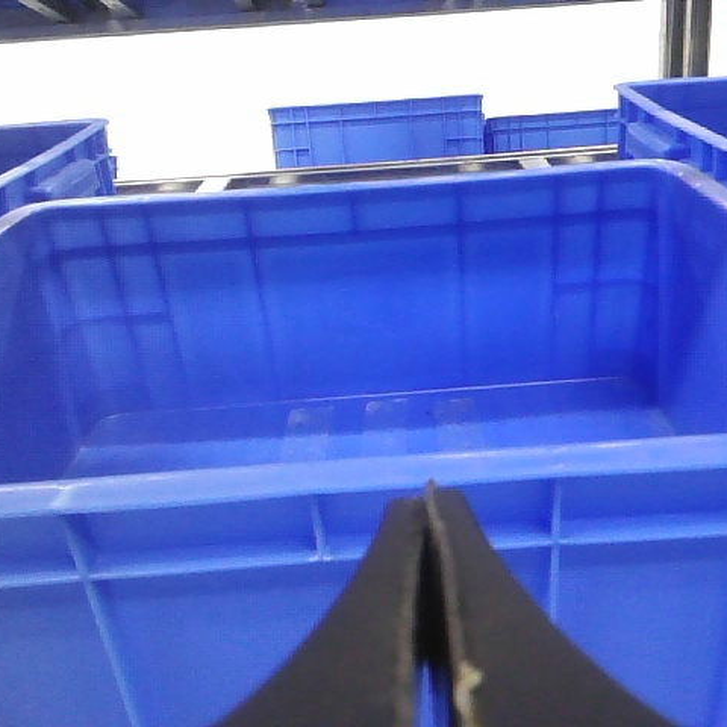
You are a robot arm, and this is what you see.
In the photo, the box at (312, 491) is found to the left of the gripper.
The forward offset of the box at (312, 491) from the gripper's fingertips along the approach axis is 7.9 centimeters.
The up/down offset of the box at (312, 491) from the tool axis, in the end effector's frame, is 3.8 centimeters down.
